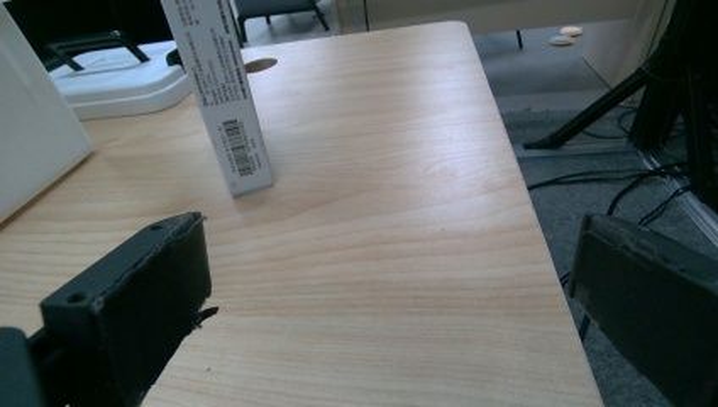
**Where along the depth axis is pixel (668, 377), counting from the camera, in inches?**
2.6in

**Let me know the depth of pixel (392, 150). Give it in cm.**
24.8cm

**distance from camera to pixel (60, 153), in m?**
0.283m

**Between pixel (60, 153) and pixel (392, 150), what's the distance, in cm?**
25.6cm

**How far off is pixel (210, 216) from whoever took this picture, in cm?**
22.1cm

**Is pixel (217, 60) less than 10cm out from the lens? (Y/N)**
N

